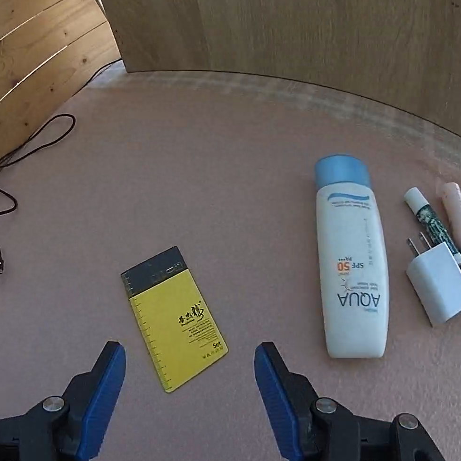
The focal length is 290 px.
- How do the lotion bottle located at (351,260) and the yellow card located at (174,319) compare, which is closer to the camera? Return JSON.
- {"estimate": "lotion bottle"}
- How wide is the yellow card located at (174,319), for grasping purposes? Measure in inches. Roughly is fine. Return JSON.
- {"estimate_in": 2}
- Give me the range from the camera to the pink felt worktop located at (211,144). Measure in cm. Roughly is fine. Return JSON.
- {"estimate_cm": 26}
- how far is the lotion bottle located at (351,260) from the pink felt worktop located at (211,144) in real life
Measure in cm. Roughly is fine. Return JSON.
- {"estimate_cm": 18}
